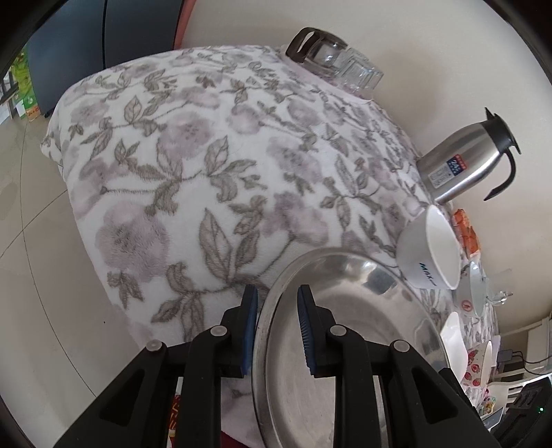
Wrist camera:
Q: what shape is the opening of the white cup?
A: the opening is round.
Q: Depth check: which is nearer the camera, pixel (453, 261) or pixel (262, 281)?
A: Pixel (262, 281)
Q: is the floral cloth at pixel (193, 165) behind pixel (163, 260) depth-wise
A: Yes
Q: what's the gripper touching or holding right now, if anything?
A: looks like a round metal pan or bowl
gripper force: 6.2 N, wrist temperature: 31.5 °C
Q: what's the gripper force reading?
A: the gripper force is 6.2 N.
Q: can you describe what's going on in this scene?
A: a table covered with a white cloth with a grey flower print holds a shiny round metal dish, a white cup, a steel jug and some clear glassware. dark gripper fingers reach in from the bottom, over the metal dish. a tiled floor shows on the left.
